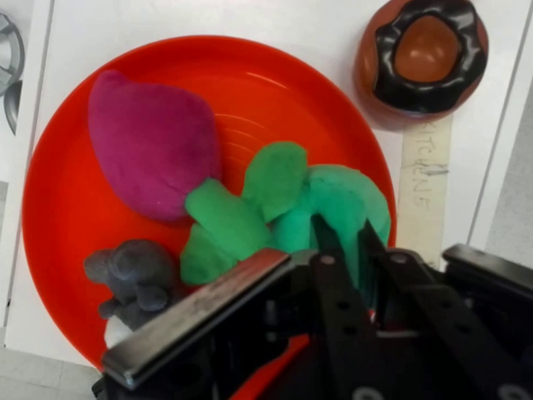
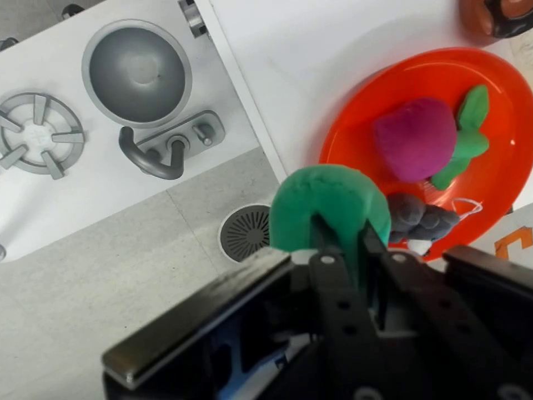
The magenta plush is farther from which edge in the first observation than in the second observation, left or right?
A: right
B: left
A
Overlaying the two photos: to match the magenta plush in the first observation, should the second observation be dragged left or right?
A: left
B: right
A
